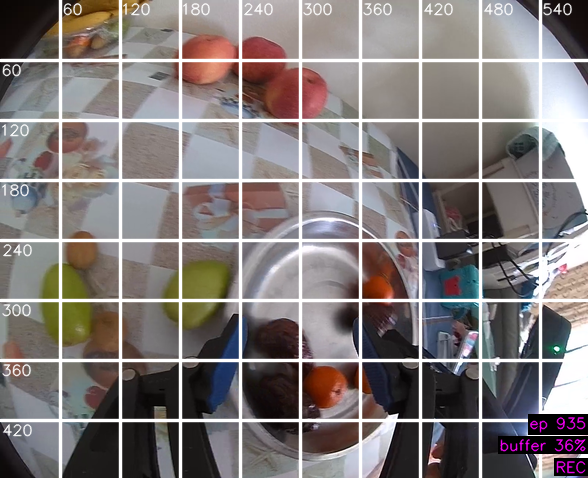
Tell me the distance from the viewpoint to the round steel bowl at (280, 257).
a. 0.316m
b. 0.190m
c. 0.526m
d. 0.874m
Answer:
b
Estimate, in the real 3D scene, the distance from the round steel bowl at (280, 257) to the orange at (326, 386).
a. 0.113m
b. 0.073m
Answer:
a
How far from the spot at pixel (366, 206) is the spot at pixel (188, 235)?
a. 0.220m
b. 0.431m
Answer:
a
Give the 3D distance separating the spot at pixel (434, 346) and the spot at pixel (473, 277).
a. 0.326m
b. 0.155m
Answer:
b
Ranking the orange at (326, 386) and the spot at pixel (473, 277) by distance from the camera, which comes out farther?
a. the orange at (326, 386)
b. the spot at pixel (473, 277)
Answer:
b
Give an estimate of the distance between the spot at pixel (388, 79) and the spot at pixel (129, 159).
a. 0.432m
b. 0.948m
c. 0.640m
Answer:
a
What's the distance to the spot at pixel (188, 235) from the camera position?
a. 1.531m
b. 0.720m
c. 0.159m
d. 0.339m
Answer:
c
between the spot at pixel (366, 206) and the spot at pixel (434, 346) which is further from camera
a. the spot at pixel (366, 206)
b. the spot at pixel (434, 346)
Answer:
b
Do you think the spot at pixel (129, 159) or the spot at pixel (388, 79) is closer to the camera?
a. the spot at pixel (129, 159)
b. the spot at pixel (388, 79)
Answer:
a
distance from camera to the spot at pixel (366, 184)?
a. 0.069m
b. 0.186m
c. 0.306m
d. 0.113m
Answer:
c
